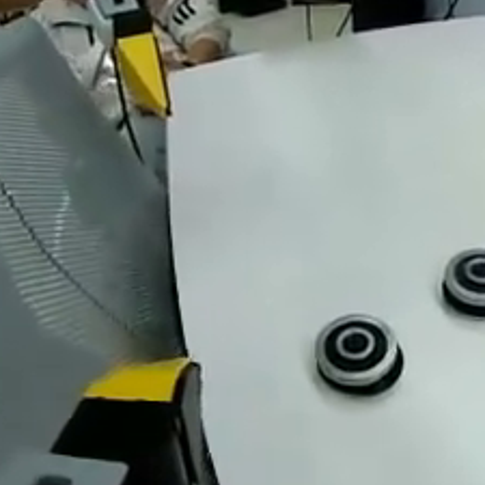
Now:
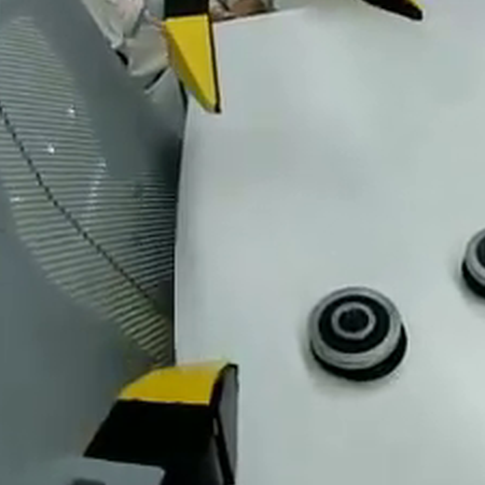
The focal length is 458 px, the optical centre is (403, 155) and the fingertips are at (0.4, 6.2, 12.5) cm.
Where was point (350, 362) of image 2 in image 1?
[355, 379]
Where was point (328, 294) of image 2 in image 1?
[330, 322]
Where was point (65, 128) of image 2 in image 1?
[51, 180]
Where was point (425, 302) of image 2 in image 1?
[412, 322]
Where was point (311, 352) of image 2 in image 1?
[318, 373]
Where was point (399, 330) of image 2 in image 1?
[396, 349]
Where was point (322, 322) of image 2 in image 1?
[327, 346]
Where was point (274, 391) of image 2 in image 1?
[285, 410]
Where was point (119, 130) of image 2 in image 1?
[100, 180]
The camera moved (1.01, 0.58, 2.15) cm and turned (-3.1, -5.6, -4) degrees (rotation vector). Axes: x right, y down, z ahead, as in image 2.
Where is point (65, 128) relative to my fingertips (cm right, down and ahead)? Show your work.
Match in image 1: (51, 180)
Lens distortion: too large to triangulate
Depth: about 21.2 cm
Right of the camera: about -19.6 cm
Down from the camera: about -1.6 cm
Offset = (right, down, depth) - fingertips = (-19.6, -1.6, 21.2) - (0.4, 6.2, 12.5) = (-20.0, -7.8, 8.7) cm
If I closed now, would that point be between the fingertips? no
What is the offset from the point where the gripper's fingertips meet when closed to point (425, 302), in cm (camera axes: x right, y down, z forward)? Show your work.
Match in image 1: (412, 322)
Lens distortion: too large to triangulate
Depth: about 22.0 cm
Right of the camera: about 1.1 cm
Down from the camera: about 7.4 cm
Offset = (right, down, depth) - fingertips = (1.1, 7.4, 22.0) - (0.4, 6.2, 12.5) = (0.7, 1.2, 9.5) cm
If I closed now, would that point be between the fingertips? no
